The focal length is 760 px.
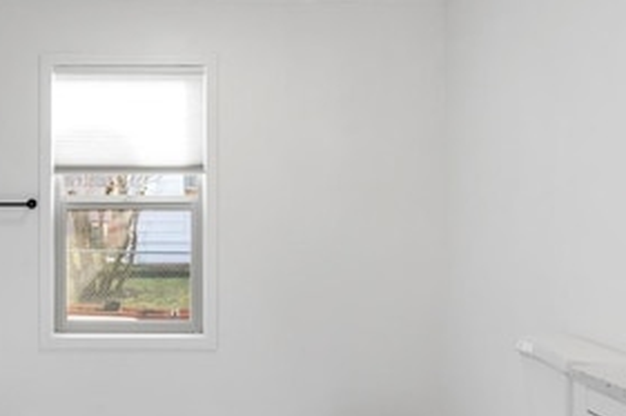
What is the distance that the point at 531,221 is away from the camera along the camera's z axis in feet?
10.0

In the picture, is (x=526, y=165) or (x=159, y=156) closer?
(x=526, y=165)

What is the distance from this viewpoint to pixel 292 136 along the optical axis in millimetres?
3807

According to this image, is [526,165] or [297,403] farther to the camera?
[297,403]

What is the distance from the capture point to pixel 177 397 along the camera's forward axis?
147 inches

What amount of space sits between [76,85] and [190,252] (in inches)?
40.7

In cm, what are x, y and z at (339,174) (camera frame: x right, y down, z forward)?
(12, -17, 385)

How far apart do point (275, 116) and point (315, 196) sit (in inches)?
17.6

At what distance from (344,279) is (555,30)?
5.15ft

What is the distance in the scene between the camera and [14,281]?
357 centimetres

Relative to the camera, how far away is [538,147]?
9.82 ft

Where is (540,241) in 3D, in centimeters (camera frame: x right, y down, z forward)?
(81, 12, 298)

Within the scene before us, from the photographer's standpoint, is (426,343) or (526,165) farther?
(426,343)

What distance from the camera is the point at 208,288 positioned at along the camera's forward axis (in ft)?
12.3

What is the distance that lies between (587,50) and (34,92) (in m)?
2.43

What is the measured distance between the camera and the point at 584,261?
2.68 meters

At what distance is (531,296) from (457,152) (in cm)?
97

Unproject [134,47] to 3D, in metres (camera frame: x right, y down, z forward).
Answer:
(-0.89, -0.80, 3.66)

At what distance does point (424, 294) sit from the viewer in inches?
155

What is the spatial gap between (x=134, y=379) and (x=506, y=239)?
1864mm

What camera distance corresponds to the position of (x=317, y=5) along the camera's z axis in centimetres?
381
